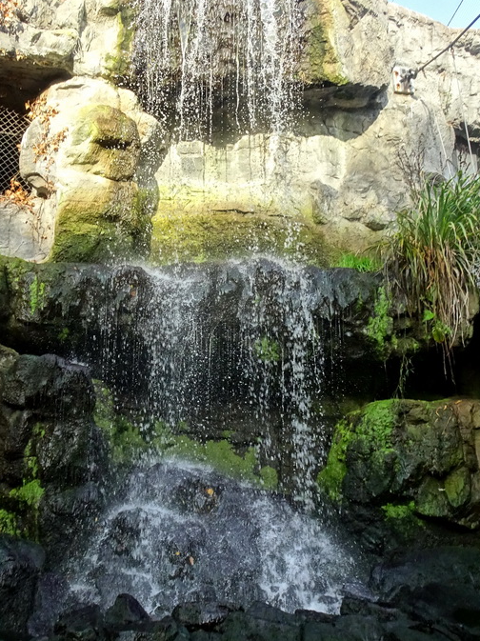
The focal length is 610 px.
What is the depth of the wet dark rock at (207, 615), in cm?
345.3
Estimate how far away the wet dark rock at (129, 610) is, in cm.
356.8
